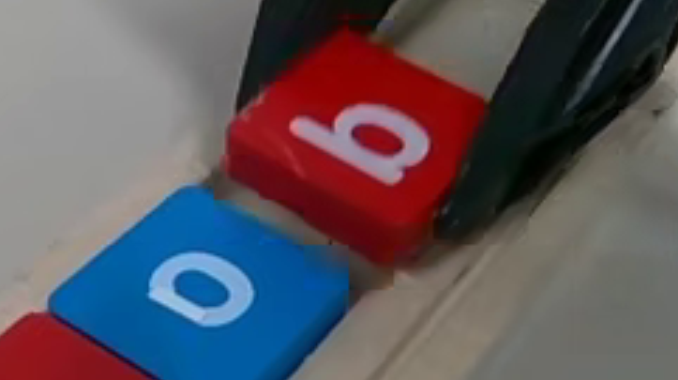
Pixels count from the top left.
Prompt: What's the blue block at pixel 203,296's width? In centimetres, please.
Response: Something like 3.2 cm.

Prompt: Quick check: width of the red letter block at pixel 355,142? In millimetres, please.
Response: My estimate is 32 mm.

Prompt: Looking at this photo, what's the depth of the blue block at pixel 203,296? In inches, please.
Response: Somewhere near 6.1 in.

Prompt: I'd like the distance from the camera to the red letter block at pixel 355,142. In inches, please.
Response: The camera is 6.4 in from the red letter block at pixel 355,142.

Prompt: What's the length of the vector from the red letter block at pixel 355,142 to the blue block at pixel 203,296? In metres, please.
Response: ~0.033 m

